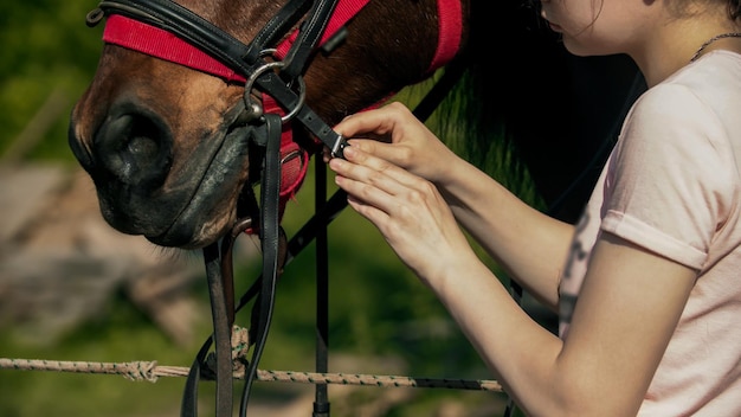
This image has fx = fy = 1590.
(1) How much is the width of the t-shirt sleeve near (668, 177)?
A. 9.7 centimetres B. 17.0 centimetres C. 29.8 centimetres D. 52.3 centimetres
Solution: B.
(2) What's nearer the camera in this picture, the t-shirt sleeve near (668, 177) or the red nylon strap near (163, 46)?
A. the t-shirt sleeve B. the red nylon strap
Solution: A.
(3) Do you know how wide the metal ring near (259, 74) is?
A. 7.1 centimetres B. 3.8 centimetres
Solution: A.
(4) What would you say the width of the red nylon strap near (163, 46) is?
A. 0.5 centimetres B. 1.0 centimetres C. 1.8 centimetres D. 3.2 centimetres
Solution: D.
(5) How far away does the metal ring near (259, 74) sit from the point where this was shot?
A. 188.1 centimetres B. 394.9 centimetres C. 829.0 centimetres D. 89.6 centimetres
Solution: A.
